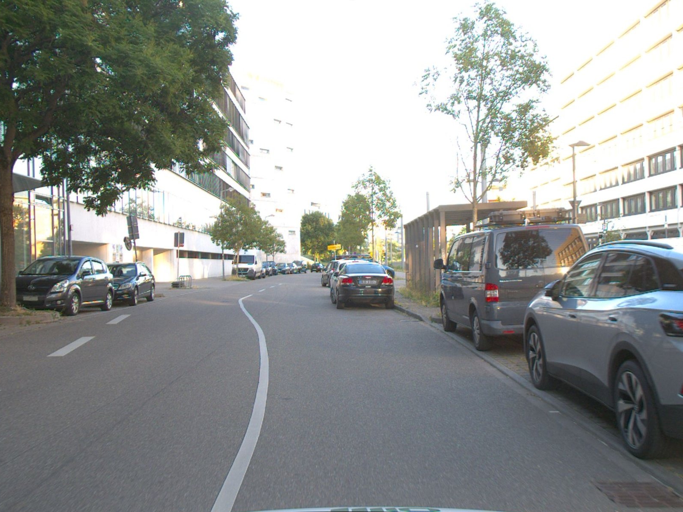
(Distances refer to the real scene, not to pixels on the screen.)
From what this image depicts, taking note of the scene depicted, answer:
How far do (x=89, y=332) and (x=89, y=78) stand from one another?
5.05 m

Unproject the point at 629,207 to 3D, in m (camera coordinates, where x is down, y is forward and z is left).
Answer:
(-4.70, 69.38, -29.19)

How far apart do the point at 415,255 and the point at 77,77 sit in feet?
49.7

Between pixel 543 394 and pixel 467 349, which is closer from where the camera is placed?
pixel 543 394

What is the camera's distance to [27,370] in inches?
378

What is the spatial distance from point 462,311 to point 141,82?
7.76 meters

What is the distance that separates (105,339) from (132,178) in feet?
24.0

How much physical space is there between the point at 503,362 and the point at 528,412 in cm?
320

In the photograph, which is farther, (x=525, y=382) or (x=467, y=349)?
(x=467, y=349)

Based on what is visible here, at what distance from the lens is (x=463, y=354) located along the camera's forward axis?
11.0 meters

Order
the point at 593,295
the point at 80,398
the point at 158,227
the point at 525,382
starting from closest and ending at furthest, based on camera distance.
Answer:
the point at 593,295, the point at 80,398, the point at 525,382, the point at 158,227

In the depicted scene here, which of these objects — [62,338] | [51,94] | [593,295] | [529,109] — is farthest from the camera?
[51,94]

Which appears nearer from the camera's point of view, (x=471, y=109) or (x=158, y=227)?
(x=471, y=109)

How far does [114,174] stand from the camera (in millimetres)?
20188

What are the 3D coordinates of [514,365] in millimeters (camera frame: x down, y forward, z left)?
(1476, 9680, -2434)

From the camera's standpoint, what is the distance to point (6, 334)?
14473 millimetres

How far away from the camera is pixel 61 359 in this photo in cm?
1061

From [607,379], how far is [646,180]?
213ft

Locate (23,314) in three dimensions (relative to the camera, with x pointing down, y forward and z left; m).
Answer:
(1.34, 16.61, 7.61)

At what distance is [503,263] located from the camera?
1066 centimetres

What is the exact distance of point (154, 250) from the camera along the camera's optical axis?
5174 centimetres

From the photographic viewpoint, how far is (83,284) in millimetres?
19357

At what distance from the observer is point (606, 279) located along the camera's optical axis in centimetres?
626
